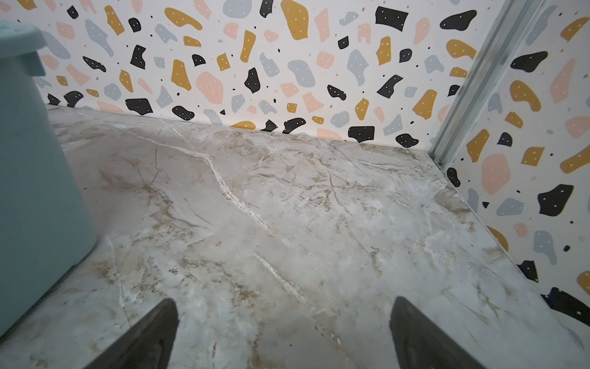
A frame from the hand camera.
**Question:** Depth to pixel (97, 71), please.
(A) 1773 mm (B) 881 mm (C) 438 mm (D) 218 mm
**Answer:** C

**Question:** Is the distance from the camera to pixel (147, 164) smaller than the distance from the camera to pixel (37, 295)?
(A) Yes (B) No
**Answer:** B

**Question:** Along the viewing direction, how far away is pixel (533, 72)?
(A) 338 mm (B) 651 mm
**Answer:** A

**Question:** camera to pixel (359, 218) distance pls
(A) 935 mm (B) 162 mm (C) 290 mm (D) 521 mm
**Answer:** C

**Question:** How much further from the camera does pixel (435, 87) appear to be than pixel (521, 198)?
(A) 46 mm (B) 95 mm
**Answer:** B

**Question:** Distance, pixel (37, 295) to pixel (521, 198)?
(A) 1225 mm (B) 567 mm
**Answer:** B

